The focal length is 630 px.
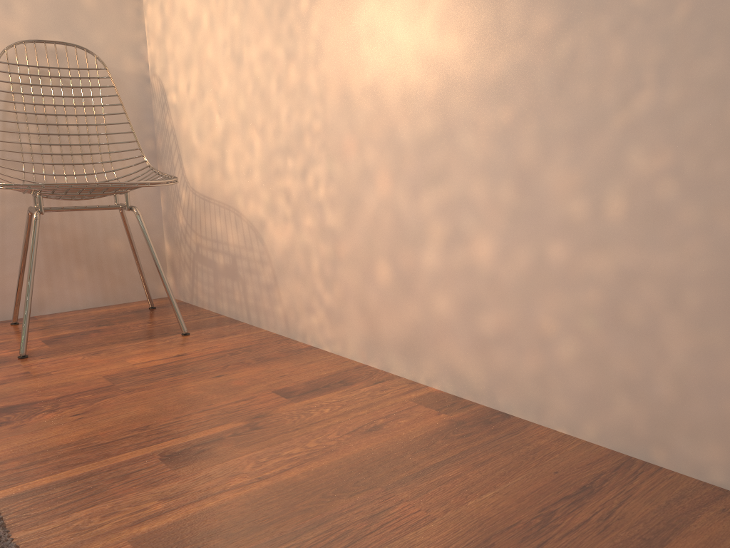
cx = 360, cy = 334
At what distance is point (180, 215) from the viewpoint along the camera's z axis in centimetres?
233

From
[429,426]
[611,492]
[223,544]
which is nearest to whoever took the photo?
[223,544]

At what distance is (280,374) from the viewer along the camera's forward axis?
1.58m

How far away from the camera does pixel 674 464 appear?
3.48ft

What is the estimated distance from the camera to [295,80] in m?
1.66

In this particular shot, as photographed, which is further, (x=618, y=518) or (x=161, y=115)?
(x=161, y=115)

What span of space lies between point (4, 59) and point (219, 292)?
0.99 metres

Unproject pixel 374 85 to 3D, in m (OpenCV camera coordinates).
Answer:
(0.03, -0.57, 1.44)

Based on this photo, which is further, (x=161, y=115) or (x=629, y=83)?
(x=161, y=115)

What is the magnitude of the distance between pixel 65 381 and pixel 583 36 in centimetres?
134

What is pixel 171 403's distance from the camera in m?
1.39

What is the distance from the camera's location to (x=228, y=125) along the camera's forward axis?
1.96 metres

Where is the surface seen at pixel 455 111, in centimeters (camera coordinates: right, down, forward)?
(19, -45, 128)

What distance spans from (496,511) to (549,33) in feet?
2.67

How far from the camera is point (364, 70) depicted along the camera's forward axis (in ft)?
4.78

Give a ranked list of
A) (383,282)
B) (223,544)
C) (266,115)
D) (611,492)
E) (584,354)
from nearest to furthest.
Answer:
(223,544)
(611,492)
(584,354)
(383,282)
(266,115)

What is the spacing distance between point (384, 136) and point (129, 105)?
1.28 m

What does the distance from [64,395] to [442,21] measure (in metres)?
1.15

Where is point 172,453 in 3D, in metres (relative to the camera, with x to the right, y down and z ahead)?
(-0.34, 0.21, 1.14)

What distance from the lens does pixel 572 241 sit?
113cm

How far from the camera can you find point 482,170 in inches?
49.3

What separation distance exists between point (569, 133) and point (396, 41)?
485 millimetres

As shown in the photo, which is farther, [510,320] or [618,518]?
[510,320]
